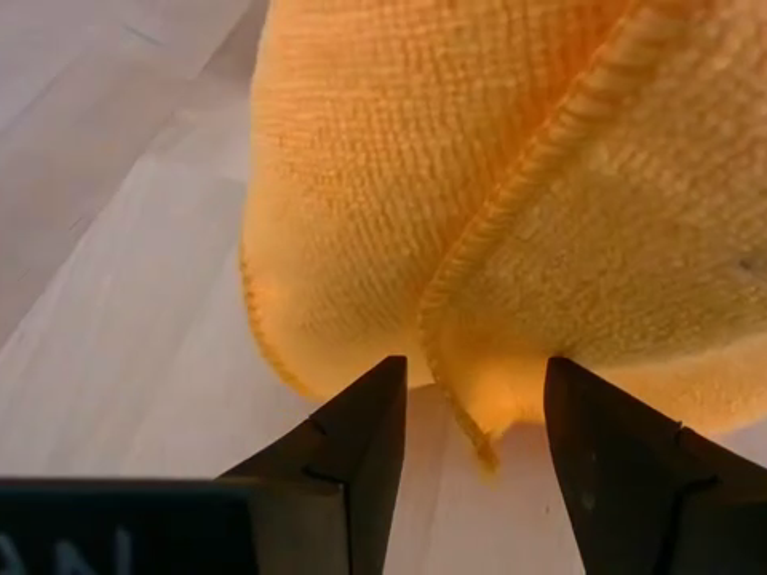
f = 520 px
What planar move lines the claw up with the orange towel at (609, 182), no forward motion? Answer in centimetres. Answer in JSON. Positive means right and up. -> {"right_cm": 1.7, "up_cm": 4.4}
